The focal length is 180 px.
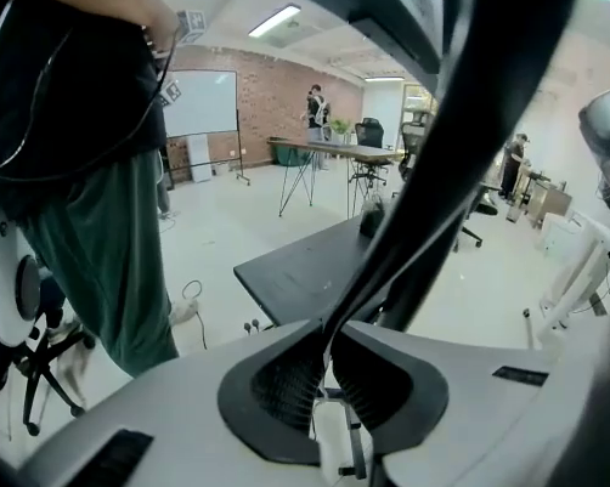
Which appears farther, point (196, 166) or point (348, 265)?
point (196, 166)

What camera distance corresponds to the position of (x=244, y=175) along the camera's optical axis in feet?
10.567

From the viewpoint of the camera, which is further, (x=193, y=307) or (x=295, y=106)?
(x=295, y=106)

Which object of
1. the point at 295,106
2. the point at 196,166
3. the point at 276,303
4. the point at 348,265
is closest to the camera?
the point at 276,303

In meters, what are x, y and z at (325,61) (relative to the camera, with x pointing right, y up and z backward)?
(0.368, 4.691, -3.421)

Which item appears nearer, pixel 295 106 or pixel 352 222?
pixel 352 222

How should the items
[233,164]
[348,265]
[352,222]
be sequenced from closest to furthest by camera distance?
[348,265]
[352,222]
[233,164]

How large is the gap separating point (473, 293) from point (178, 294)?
2008 mm

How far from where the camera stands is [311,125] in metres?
3.268

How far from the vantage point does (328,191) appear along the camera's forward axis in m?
2.632

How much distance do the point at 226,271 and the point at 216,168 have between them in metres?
2.681

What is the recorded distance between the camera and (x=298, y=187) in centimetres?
271.5

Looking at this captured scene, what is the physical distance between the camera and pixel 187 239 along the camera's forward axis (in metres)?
1.542

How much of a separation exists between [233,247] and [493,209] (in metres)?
2.242

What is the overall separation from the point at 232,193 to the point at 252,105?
2.257 metres

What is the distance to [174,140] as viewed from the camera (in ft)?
7.881

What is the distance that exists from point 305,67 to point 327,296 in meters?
5.310

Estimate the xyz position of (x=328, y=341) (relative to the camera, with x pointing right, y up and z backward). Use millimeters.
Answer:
(13, -59, -103)

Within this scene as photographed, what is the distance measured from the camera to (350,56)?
3.105 meters

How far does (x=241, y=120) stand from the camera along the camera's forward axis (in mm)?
3206

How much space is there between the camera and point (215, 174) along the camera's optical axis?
3167mm

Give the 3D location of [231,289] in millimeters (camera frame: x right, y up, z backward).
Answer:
(-459, -290, -1121)

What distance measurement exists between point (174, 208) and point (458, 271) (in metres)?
3.068
